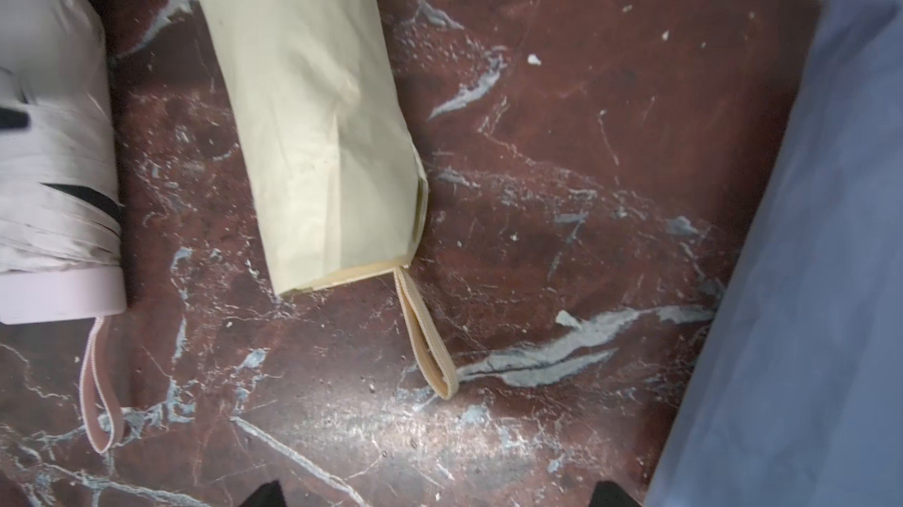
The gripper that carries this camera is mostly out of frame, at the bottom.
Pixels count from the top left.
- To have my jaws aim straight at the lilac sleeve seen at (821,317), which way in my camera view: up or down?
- Going by the hand-eye camera, the hand must shift toward the lilac sleeve seen at (821,317) up.
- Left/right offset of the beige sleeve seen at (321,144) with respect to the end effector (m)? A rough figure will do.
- With respect to the gripper tips, the lateral displacement of the beige sleeve seen at (321,144) is 0.04 m to the left.
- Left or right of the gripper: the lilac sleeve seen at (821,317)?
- In this image, the lilac sleeve seen at (821,317) sits on the gripper's right.
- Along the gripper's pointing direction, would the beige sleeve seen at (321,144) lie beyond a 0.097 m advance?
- No
